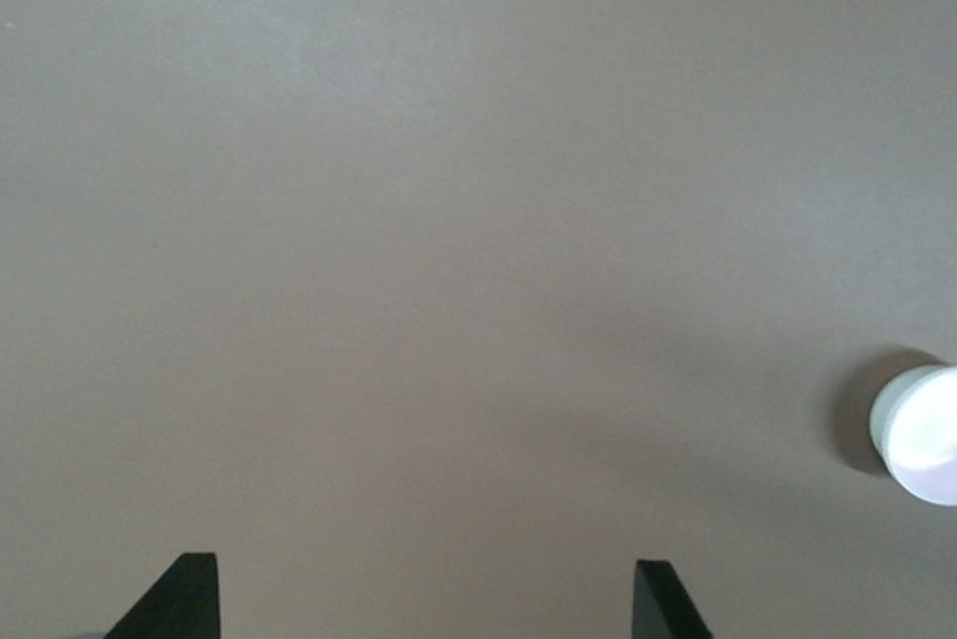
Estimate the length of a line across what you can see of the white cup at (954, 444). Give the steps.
True size ≈ 11.9 cm
Endpoints: (954, 366), (954, 505)
Size in pixels = 505 - 366 = 139 px
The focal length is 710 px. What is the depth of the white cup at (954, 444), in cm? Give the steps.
Distance from the camera = focal length × true size / size in pixels = 710 × 11.9 / 139 = 60.8 cm
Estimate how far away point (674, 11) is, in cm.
55.7
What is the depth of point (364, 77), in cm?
57.7
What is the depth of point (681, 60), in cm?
56.6
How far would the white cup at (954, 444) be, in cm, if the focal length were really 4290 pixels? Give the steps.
Distance from the camera = focal length × true size / size in pixels = 4290 × 11.9 / 139 = 367.3 cm
